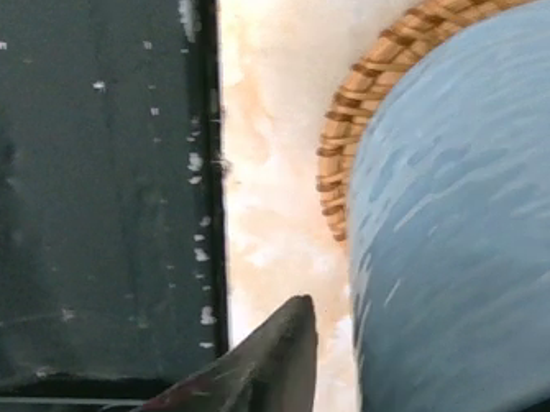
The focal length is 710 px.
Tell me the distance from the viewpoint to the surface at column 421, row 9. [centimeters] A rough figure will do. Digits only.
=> 14
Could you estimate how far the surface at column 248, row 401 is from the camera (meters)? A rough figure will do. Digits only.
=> 0.09
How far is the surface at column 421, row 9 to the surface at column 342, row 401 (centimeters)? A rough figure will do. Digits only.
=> 14
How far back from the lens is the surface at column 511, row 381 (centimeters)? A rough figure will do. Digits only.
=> 9
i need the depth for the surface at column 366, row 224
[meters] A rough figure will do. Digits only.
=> 0.13
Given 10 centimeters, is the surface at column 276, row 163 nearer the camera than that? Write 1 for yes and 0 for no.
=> 0
